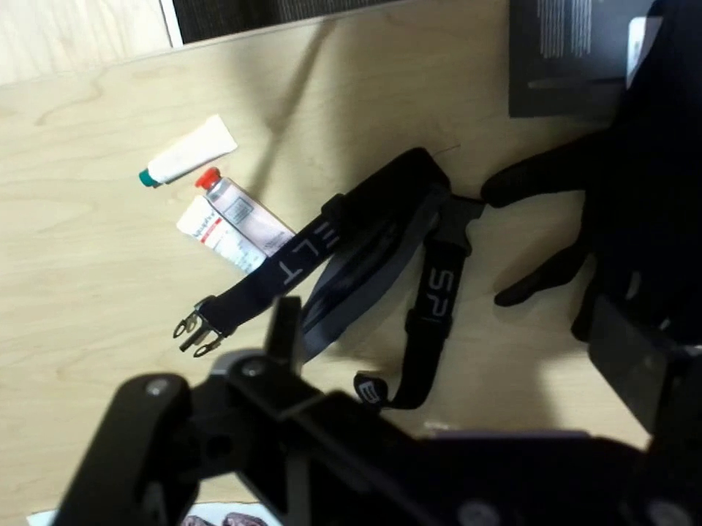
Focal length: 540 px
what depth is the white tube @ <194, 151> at Around 13.9 inches
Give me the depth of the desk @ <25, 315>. Around 17.1 inches
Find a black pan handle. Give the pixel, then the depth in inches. I can't tell, because I don't see any black pan handle.
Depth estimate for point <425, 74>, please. Around 12.7 inches
